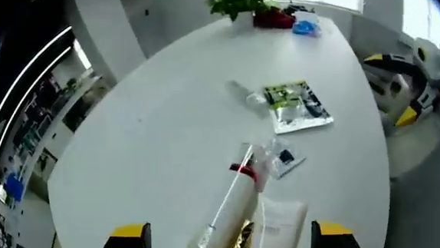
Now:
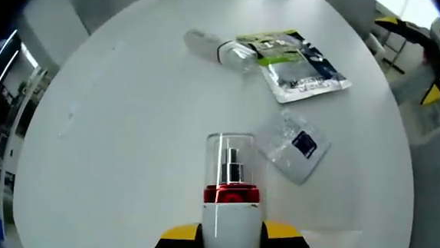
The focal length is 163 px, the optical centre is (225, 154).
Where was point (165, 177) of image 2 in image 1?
[204, 165]
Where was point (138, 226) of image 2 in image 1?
[180, 189]
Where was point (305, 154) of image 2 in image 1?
[284, 162]
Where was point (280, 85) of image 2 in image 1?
[280, 122]
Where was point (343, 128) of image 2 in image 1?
[318, 150]
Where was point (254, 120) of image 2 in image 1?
[259, 141]
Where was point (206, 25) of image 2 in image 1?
[243, 74]
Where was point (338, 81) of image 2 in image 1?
[324, 119]
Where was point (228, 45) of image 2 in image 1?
[251, 96]
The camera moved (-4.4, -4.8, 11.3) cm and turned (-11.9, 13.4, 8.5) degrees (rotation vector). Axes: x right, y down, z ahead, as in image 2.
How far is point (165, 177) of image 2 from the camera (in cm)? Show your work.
Match in image 1: (204, 165)
Lens distortion: small
With the camera's turn undone = (204, 165) rotated by (11.9, -13.4, -8.5) degrees = (162, 137)
Disparity in y = 137 - 177 = -40 px
Pixels from centre = 137 - 154 = -17 px
Depth = (focal length · move down - pixels from centre · move ahead) / disparity = (163 · (-4.8) - (-17) · 11.3) / (-40) = (-782.4 - (-192.1)) / (-40) = -590.3 / (-40) = 14.8 cm
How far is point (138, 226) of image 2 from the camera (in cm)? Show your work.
Match in image 1: (180, 189)
Lens distortion: too large to triangulate
Depth ≈ 13.0 cm
